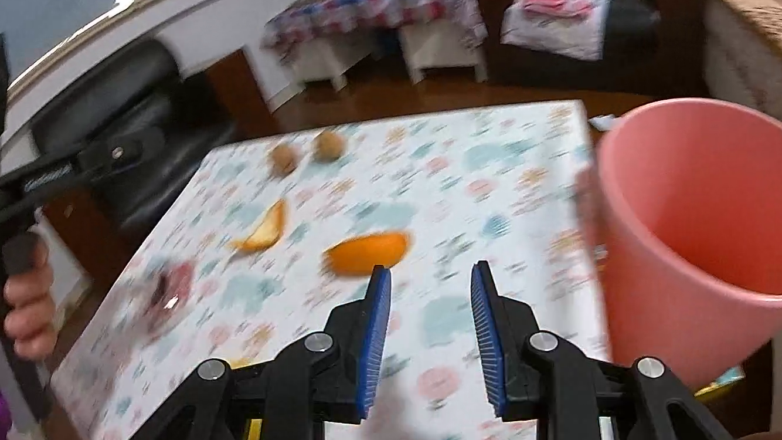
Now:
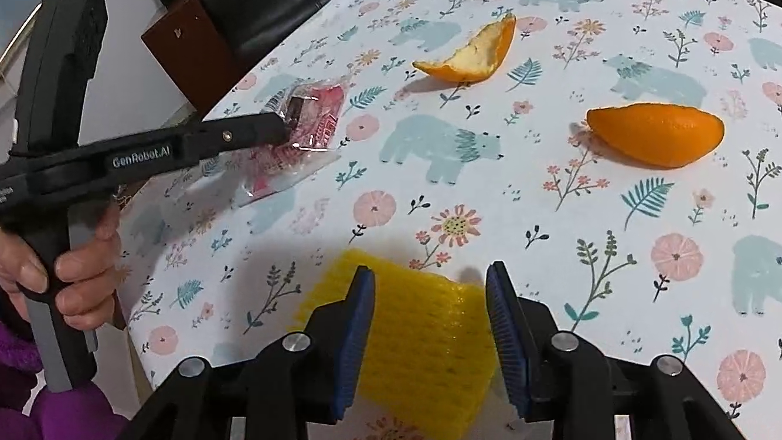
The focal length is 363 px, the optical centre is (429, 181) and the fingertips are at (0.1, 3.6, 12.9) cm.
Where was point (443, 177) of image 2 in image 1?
[253, 309]
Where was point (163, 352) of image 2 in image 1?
out of view
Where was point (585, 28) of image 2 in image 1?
[340, 188]
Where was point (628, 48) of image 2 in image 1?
[366, 195]
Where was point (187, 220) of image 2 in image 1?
[113, 363]
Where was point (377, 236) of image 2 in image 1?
[222, 349]
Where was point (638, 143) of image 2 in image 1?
[355, 263]
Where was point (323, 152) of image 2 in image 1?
[187, 307]
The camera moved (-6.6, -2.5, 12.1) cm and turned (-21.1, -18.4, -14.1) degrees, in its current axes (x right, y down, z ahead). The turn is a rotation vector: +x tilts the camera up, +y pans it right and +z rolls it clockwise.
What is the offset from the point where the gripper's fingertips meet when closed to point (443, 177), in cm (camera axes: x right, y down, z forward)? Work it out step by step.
In image 1: (253, 309)
Lens distortion: too large to triangulate
Estimated depth: about 17.7 cm
Right of the camera = (x - centre x) * depth / focal length = (443 - 429) * 17.7 / 363 = 0.7 cm
Down from the camera = (y - centre y) * depth / focal length = (177 - 181) * 17.7 / 363 = -0.2 cm
From the fingertips = (right, down, depth) - fingertips = (0.7, -0.2, 17.7) - (0.1, 3.6, 12.9) = (0.6, -3.8, 4.8) cm
Is that point where the fingertips would close? no
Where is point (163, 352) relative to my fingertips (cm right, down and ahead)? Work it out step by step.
In image 1: out of view, so can't triangulate
Estimated depth: about 15.4 cm
Right of the camera: about -15.9 cm
Down from the camera: about 10.2 cm
From the fingertips = (right, down, depth) - fingertips = (-15.9, 10.2, 15.4) - (0.1, 3.6, 12.9) = (-16.0, 6.6, 2.5) cm
Is that point where the fingertips would close? no
